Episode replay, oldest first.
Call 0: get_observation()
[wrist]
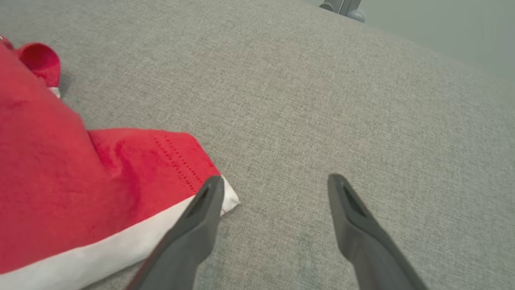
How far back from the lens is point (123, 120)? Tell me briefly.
Somewhere near 17.5 cm.
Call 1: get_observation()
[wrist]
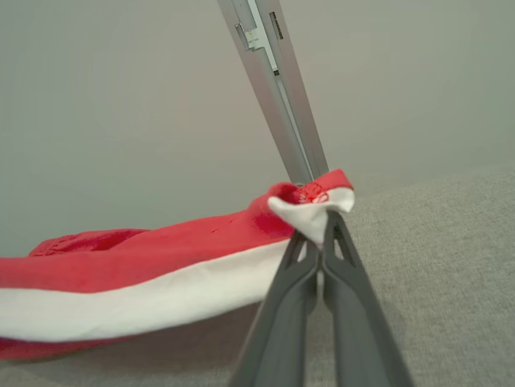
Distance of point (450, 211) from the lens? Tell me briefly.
20.0 cm from the camera.
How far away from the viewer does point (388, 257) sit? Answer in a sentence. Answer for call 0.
It's about 6.5 cm away.
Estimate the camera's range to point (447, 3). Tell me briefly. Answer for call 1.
About 37.5 cm.
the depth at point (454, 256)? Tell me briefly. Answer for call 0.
Close to 15.3 cm.
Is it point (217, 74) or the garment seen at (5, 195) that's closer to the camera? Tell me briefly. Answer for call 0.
The garment seen at (5, 195), I think.
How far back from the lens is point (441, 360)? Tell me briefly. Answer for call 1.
12.5 cm.
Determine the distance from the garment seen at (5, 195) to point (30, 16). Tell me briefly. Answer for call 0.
~18.4 cm
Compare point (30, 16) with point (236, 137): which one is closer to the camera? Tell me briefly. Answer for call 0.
Point (236, 137).
